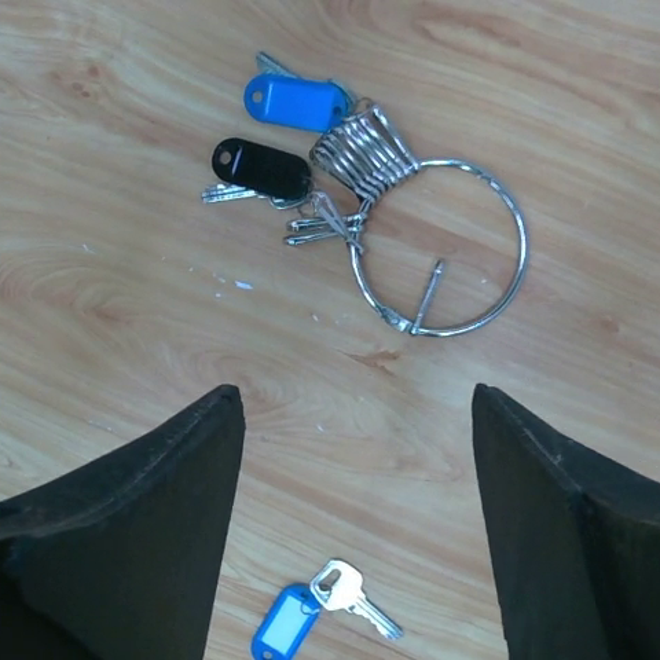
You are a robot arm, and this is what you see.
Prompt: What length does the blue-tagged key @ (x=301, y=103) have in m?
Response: 0.049

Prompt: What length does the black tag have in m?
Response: 0.050

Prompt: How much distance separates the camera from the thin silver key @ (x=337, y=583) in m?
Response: 0.296

